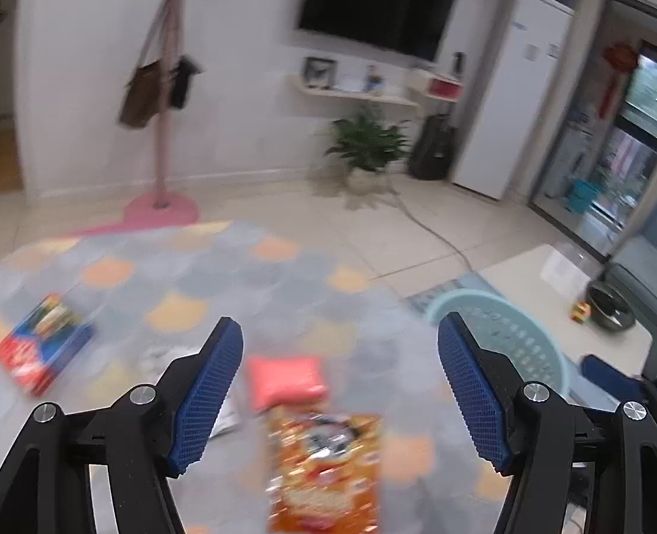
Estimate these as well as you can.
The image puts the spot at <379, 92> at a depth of 2.0 meters.
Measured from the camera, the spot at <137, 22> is 1.1 meters away.
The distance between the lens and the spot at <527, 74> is 2.0 meters.
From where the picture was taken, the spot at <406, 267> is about 1.7 meters away.
